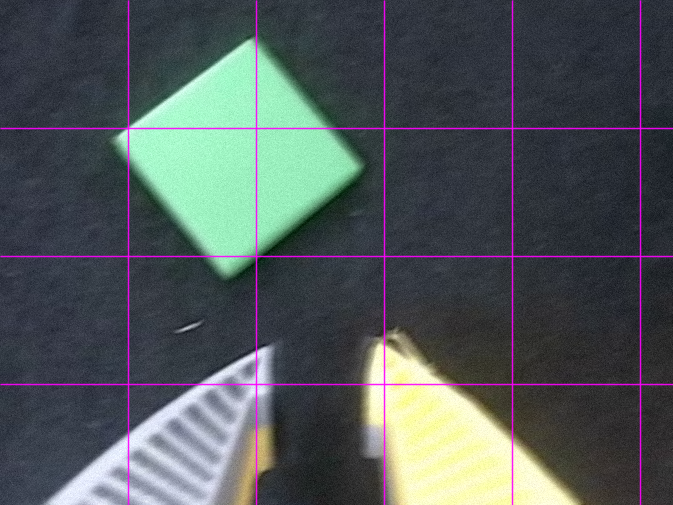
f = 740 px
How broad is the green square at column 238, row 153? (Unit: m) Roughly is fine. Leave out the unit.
0.03
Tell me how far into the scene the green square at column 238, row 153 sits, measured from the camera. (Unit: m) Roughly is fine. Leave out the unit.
0.14
